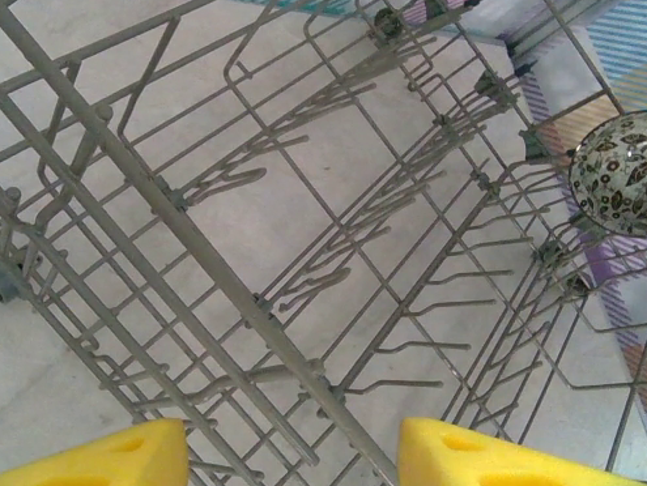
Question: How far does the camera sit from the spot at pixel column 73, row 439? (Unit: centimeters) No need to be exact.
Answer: Roughly 31 cm.

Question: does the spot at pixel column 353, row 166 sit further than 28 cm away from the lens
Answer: Yes.

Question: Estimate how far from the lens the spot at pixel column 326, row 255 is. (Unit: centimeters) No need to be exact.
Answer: Roughly 46 cm.

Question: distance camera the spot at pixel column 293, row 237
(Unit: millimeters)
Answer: Roughly 448 mm.

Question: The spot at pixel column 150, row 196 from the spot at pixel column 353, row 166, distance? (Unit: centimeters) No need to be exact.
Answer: Roughly 39 cm.

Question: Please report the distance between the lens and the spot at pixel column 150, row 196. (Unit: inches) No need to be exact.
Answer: Roughly 5 in.

